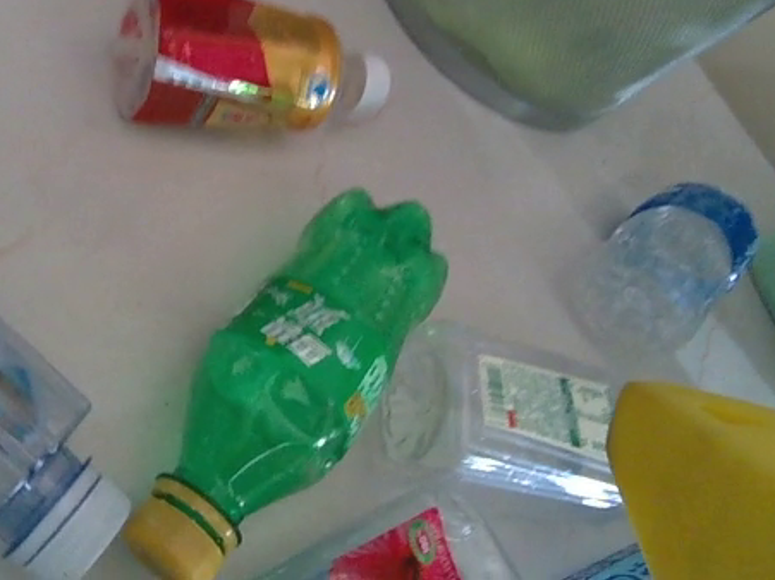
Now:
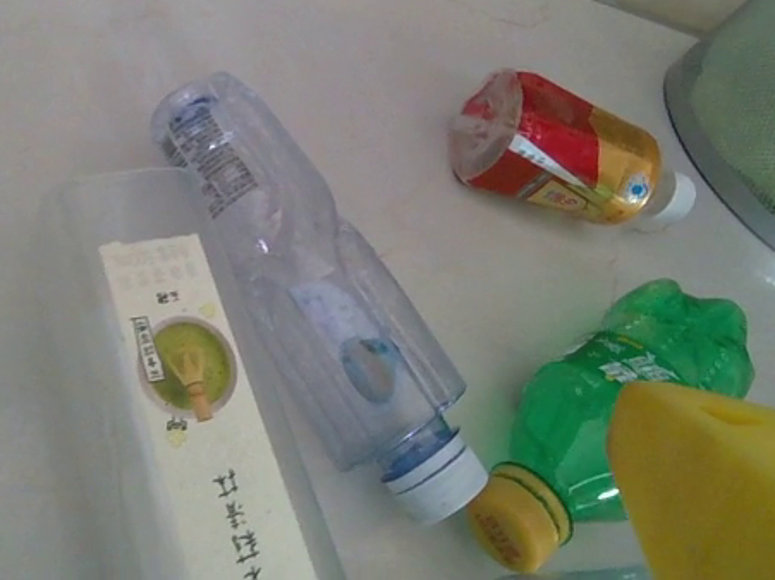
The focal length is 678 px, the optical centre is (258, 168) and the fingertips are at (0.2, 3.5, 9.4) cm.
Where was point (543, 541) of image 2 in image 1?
[203, 564]
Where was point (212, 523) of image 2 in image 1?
out of view
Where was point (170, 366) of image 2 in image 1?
out of view
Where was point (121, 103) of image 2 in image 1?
out of view
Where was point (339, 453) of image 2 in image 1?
out of view
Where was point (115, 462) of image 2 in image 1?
out of view
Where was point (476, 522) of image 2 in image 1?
[133, 555]
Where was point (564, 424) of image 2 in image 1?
[219, 411]
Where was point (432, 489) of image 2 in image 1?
[53, 554]
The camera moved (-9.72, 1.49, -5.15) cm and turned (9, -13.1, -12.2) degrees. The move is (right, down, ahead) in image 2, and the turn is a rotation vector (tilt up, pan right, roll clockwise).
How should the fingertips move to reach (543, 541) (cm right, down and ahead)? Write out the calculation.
Same point in image 1: (203, 564)
Lens distortion: small
Without the rotation = (203, 564) rotated by (-9, 13.1, 12.2) degrees = (257, 712)
Disparity in x = 257 - 543 = -286 px
Pixels from centre = 257 - 258 = -1 px
Depth = (focal length * move right - pixels from centre * move ahead) / disparity = (678 * (-9.72) - (-1) * (-5.15)) / (-286) = (-6590.16 - 5.15) / (-286) = -6595.31 / (-286) = 23.1 cm
Right of the camera ≈ 9.8 cm
Down from the camera ≈ 12.9 cm
From the fingertips = (right, down, depth) - fingertips = (9.8, 12.9, 23.1) - (0.2, 3.5, 9.4) = (9.6, 9.4, 13.7) cm
Between the fingers? no
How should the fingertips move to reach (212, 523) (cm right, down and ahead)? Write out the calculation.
Same point in image 1: out of view, so can't triangulate
Depth ≈ 17.3 cm
Right of the camera = (x - centre x) * depth / focal length = (212 - 258) * 17.3 / 678 = -1.2 cm
Down from the camera = (y - centre y) * depth / focal length = (523 - 168) * 17.3 / 678 = 9.1 cm
From the fingertips = (right, down, depth) - fingertips = (-1.2, 9.1, 17.3) - (0.2, 3.5, 9.4) = (-1.4, 5.6, 7.9) cm
Between the fingers? no
